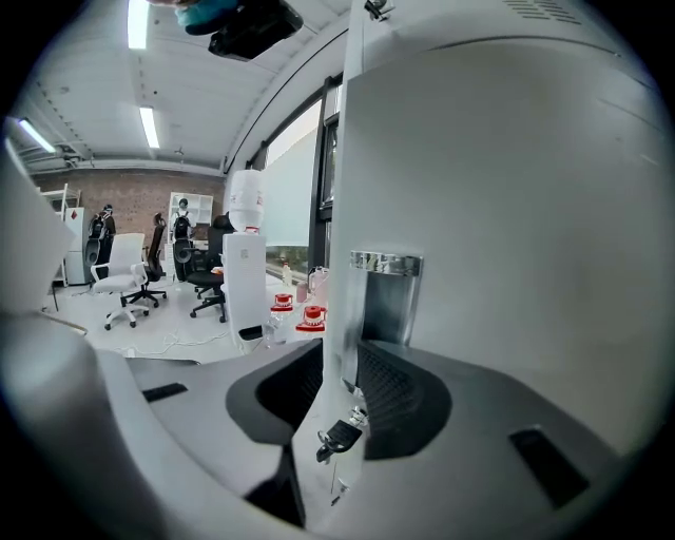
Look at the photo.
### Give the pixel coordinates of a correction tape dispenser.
Can't see any correction tape dispenser.

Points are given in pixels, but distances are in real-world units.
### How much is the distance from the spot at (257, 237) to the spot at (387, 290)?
About 118.1cm.

